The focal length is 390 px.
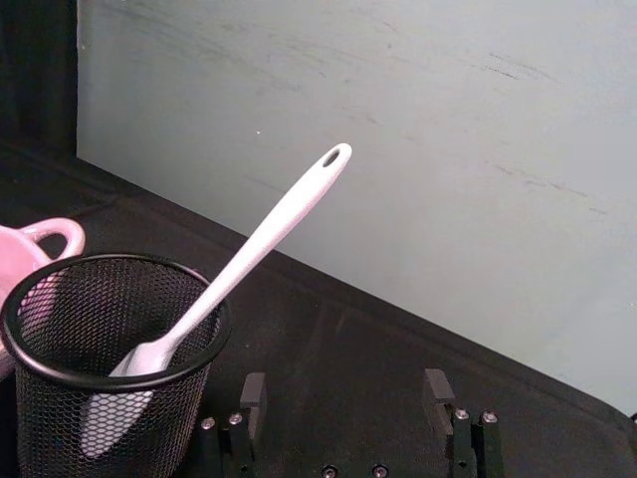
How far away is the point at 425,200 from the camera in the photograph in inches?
27.00

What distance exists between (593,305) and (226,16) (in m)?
0.803

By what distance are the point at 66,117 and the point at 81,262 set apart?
78.0 cm

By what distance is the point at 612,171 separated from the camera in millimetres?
586

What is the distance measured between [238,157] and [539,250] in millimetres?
570

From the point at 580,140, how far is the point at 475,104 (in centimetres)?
16.4

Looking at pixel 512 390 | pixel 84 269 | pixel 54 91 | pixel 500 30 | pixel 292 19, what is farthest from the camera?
pixel 54 91

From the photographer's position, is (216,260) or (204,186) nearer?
(216,260)

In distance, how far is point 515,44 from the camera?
22.27 inches

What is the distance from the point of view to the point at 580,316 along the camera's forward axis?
675 mm

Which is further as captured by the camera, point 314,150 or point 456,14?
point 314,150

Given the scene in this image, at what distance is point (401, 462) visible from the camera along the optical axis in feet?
0.921

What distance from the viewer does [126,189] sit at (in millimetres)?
460

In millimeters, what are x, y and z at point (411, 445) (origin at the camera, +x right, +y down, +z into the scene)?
(71, 156, 295)

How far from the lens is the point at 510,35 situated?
56.4 centimetres

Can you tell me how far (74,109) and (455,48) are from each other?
74.9 cm

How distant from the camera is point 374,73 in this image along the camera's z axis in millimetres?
636

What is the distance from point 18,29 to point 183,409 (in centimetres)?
85.7

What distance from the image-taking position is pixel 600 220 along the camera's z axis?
61.3 cm

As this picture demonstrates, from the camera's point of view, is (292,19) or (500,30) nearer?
(500,30)

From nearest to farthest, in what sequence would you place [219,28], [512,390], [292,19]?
[512,390] < [292,19] < [219,28]

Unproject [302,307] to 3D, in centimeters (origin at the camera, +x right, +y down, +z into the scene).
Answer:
(-1.6, 6.5, 38.0)

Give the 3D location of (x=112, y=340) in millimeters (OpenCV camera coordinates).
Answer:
(-112, 55, 213)
